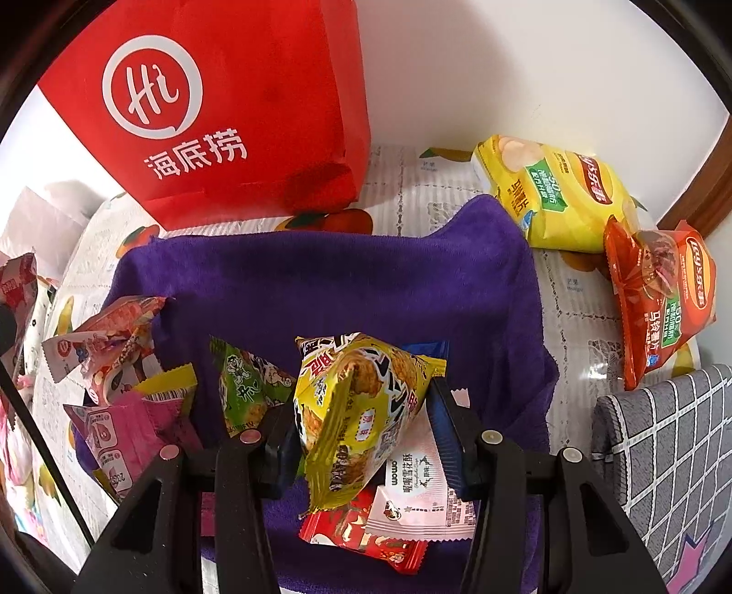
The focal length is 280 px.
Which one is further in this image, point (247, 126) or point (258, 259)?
point (258, 259)

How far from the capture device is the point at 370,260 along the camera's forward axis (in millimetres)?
170

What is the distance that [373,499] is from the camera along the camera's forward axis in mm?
117

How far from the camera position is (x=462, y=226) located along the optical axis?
0.170 metres

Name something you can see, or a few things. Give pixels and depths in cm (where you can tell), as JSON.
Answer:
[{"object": "white-pink packet", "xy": [417, 480], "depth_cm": 11.1}, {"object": "purple cloth", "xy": [344, 283], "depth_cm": 17.9}, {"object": "green packet", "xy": [246, 388], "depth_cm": 11.4}, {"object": "red packet", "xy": [361, 539], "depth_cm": 10.6}, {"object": "grey checked cushion", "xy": [663, 457]}, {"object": "yellow snack packet", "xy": [361, 401], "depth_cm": 7.8}]

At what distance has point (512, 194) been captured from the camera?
0.173 m

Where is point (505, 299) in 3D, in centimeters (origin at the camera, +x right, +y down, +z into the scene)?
(7.8, -0.7, 15.2)

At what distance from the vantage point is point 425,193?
0.228 metres

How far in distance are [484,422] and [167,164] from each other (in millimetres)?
276

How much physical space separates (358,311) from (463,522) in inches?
5.33

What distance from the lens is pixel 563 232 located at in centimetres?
16.5

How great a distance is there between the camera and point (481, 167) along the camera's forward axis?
20.4cm

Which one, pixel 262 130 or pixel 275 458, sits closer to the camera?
pixel 275 458

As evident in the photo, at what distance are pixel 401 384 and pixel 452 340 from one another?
84mm

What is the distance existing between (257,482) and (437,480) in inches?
3.29

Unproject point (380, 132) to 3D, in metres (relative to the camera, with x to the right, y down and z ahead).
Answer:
(0.009, -0.184, 0.247)

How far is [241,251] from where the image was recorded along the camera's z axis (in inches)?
6.90
